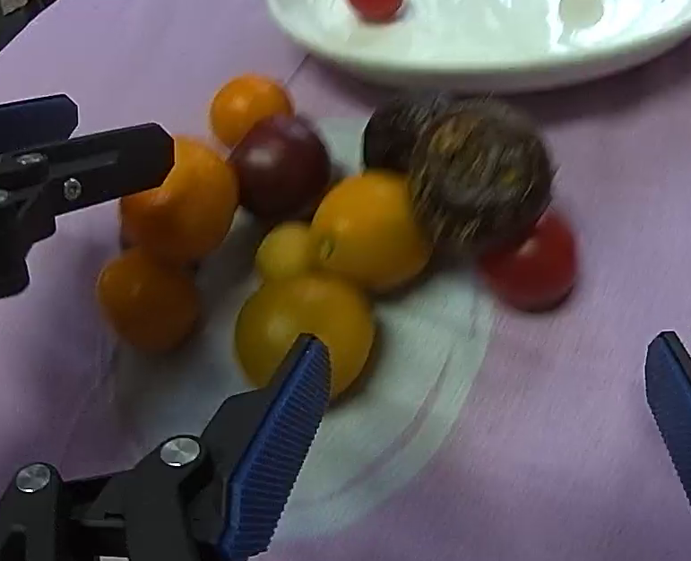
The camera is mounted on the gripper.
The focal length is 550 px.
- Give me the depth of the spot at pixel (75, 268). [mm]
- ~245 mm
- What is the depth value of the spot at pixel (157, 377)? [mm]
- ~195 mm
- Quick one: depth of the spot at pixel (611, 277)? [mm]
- ~160 mm
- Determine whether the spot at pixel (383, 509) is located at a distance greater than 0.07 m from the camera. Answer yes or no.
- Yes
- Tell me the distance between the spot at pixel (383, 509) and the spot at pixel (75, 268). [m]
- ~0.183 m
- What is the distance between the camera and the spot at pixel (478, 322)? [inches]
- ~6.6 in
